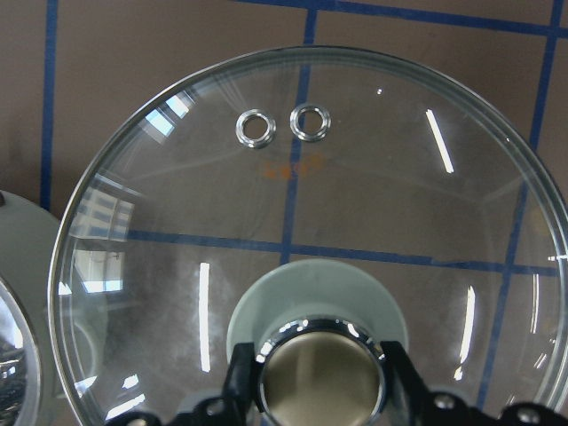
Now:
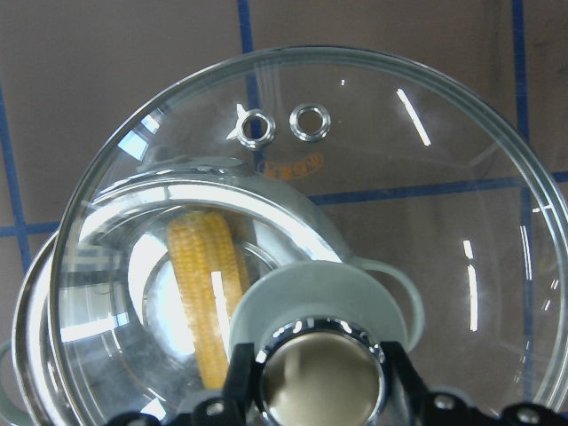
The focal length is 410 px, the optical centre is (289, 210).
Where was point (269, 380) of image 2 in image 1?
moved
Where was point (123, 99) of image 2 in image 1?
out of view
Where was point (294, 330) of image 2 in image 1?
moved
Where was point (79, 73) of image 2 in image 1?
out of view
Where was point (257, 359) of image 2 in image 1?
moved
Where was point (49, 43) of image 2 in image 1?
out of view
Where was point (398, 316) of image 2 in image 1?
moved
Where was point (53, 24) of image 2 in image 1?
out of view
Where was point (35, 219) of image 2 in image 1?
out of view
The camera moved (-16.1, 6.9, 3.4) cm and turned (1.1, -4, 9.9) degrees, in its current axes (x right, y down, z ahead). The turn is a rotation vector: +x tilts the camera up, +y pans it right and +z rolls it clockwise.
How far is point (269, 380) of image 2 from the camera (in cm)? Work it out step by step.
Match in image 1: it moved, so can't triangulate
Depth by eye: about 13.9 cm
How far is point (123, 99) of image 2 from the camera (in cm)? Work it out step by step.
Match in image 1: out of view, so can't triangulate
Depth by eye: about 38.4 cm
